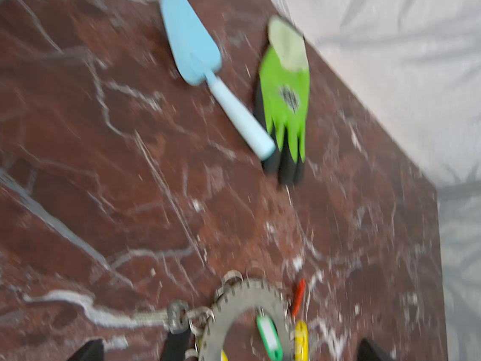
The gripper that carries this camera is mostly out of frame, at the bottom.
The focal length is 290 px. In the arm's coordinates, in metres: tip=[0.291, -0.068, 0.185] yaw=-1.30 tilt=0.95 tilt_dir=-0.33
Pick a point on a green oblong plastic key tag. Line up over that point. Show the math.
Green oblong plastic key tag: pixel (266, 325)
Spot straight below the gripper: (85, 311)
Offset right in the image: about 0.193 m
Offset up in the image: about -0.026 m
Image right, in the arm's axes = (cos(yaw), sin(yaw)) = (cos(-1.30), sin(-1.30)) = (0.267, -0.964)
Image up, in the arm's axes = (-sin(yaw), cos(yaw)) = (0.964, 0.267)
Move = offset right * image right + offset up * image up = 0.193 * (0.267, -0.964) + (-0.026) * (0.964, 0.267) = (0.026, -0.193) m
Goal = tip + move = (0.291, -0.068) + (0.026, -0.193) = (0.317, -0.261) m
Distance to move = sqrt(0.026^2 + (-0.193)^2) = 0.195 m
Lined up before moving (within 0.02 m)? 0.195 >= 0.02, so no
